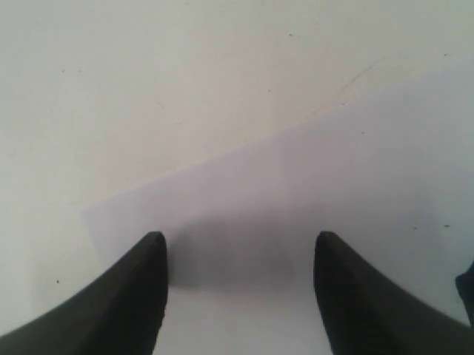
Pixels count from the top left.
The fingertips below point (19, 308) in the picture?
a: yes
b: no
b
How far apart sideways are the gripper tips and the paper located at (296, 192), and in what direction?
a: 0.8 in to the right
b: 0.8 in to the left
a
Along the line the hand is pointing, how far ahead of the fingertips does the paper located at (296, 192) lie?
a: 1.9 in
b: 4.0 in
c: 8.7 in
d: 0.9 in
d
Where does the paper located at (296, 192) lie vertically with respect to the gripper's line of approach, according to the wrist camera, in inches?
0.5 in up
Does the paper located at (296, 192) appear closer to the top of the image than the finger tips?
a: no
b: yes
b
